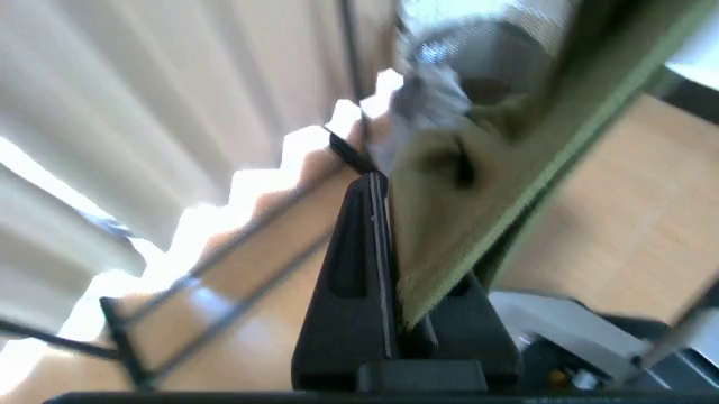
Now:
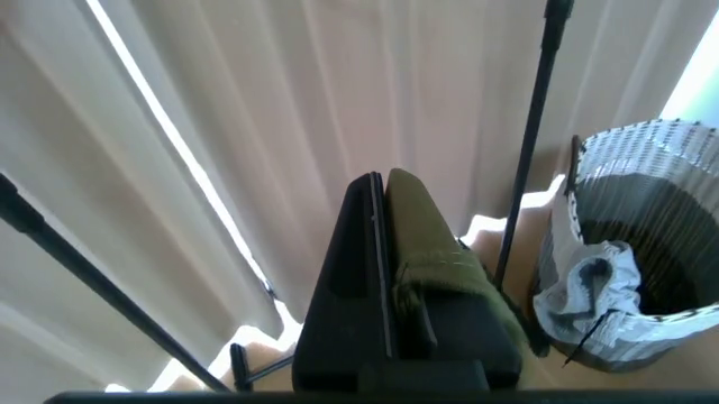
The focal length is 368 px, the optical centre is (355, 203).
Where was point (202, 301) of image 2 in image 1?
[24, 257]
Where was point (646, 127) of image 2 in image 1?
out of view
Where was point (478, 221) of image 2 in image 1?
[342, 105]
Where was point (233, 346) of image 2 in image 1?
[98, 301]
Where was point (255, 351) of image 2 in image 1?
[127, 299]
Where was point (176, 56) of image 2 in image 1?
out of view
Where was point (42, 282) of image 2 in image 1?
out of view
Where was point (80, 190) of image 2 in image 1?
out of view
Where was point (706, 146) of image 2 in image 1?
out of view
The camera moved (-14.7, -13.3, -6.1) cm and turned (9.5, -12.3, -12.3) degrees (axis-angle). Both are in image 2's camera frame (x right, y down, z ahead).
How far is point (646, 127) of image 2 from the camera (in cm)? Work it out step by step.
Same point in image 1: out of view, so can't triangulate
Depth ≈ 81.5 cm
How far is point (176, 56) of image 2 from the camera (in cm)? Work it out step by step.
Same point in image 1: out of view, so can't triangulate
Depth ≈ 52.3 cm
